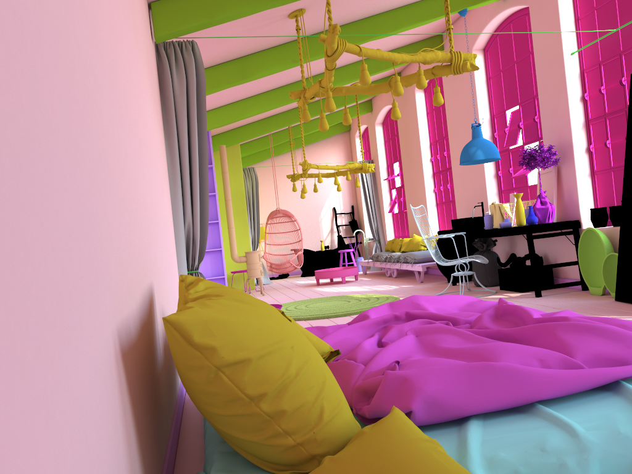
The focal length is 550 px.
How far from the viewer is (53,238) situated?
934 mm

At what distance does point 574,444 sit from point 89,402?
1.43 meters

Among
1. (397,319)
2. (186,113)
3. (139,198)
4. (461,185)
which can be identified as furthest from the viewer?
(461,185)

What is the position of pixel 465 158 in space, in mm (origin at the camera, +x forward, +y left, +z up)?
(7048, -1927, 1087)

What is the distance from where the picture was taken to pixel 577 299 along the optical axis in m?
5.73

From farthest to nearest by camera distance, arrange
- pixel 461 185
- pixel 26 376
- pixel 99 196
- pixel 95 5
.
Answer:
1. pixel 461 185
2. pixel 95 5
3. pixel 99 196
4. pixel 26 376

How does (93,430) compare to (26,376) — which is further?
(93,430)

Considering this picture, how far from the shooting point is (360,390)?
2.07 m

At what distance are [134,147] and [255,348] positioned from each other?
45.8 inches

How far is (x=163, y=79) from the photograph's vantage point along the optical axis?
4706 millimetres

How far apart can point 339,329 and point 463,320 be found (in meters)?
0.66

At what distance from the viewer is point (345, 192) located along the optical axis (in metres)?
15.3

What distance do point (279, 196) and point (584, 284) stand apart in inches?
383

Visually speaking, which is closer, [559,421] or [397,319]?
[559,421]

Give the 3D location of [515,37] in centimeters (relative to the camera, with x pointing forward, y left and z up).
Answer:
(754, -275, 284)

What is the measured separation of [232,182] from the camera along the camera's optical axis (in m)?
11.4

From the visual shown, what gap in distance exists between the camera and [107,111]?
169 centimetres

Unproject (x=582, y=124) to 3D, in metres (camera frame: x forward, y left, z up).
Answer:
(6.33, -3.08, 1.38)

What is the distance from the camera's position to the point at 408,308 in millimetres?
3332

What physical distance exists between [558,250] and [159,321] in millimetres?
5628

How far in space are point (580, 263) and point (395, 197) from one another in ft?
23.7

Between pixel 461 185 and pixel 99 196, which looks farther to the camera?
pixel 461 185

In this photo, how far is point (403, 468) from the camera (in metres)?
1.39
